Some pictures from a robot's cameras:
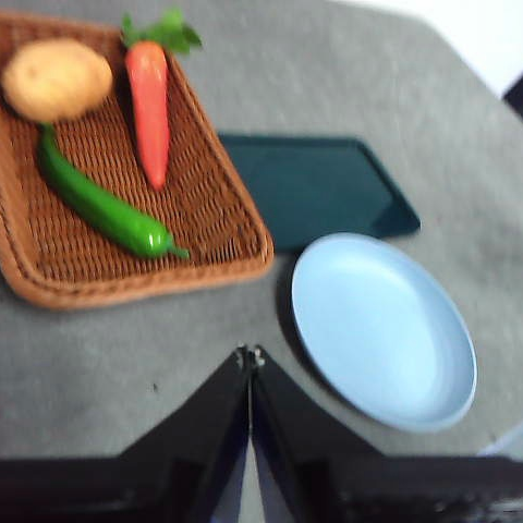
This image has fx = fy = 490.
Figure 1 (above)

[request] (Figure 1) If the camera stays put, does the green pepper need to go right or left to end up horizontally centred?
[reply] right
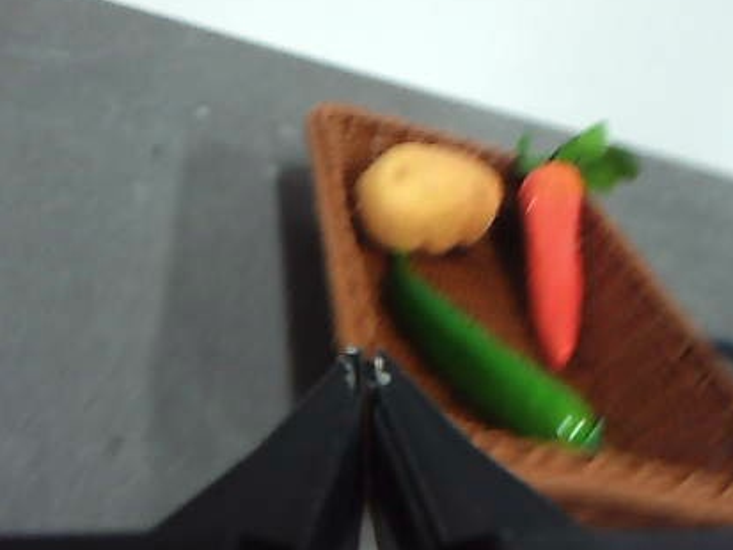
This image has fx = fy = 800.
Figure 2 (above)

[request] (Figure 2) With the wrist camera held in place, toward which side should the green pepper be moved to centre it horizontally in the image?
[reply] left
